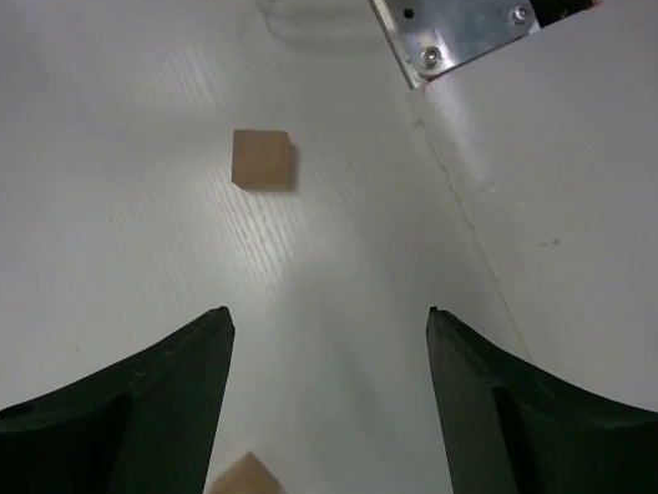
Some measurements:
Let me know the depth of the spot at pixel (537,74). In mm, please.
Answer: The camera is 298mm from the spot at pixel (537,74).
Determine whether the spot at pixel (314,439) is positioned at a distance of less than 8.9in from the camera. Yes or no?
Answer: no
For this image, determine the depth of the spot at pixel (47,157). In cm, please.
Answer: 30.6cm.
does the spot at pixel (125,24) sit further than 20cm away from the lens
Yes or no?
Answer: yes
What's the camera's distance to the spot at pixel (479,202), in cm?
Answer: I'd estimate 29.8cm.
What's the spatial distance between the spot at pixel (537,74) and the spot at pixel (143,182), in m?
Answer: About 0.251m apart.
